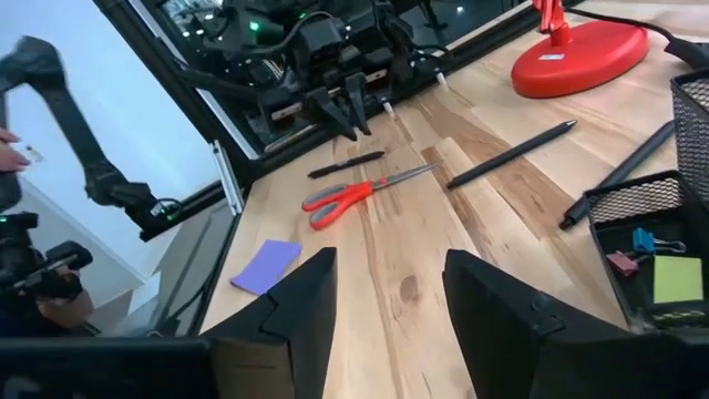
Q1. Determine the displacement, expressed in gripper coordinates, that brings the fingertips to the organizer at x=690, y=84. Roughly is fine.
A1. 0.16 m right / 0.05 m up / 0.10 m forward

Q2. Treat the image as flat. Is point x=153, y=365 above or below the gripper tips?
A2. below

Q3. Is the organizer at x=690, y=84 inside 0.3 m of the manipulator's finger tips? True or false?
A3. true

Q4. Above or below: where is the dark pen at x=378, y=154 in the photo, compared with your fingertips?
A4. above

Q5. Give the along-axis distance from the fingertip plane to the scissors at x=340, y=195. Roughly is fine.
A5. approx. 0.35 m

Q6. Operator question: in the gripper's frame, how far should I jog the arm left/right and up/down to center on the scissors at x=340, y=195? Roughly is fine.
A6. 0.04 m left / 0.10 m down

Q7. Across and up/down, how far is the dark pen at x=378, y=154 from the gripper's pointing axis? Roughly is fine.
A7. 0.01 m right / 0.07 m down

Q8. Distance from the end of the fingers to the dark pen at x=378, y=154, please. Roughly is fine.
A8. approx. 0.43 m

